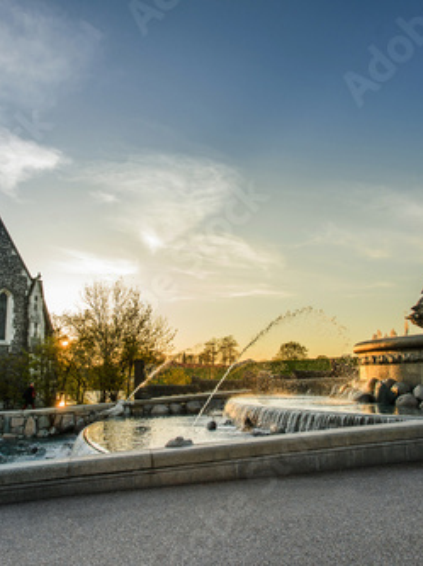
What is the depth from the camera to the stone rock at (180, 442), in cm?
625.4
